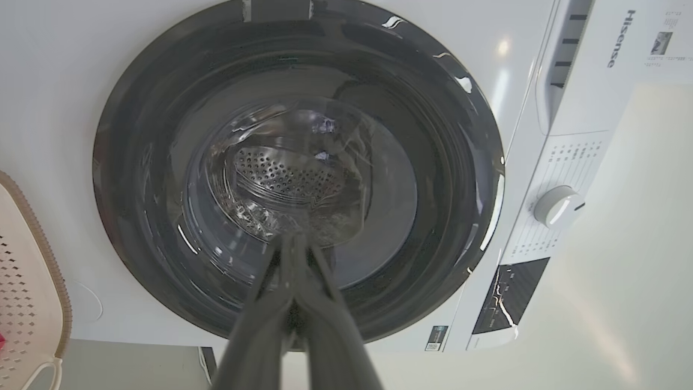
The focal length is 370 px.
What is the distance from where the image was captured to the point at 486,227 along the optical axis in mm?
446

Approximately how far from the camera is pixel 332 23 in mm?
328

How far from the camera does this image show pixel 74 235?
47.6 cm

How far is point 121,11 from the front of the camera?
33.4cm

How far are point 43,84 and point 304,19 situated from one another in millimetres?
313

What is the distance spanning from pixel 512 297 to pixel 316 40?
0.471m

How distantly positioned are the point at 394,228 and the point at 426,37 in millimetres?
251

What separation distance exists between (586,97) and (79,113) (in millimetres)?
556

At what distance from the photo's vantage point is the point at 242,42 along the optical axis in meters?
0.337

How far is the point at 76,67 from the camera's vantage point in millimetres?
361

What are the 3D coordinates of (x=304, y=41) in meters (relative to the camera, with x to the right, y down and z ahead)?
(-0.040, -0.143, 0.335)

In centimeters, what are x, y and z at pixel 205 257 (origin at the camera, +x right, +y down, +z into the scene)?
(-19.4, 8.6, 48.1)

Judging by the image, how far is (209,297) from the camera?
0.504 meters

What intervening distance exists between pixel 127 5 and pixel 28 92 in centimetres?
17.2

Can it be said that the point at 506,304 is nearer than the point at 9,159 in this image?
No

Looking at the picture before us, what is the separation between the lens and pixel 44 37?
0.343 m

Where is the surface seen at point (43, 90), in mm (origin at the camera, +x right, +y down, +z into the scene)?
(-348, -121, 372)

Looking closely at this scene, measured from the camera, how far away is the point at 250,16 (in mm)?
325

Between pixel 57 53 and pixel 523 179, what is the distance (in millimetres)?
544

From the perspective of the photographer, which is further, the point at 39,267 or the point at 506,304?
the point at 506,304

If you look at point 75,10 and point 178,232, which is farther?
point 178,232
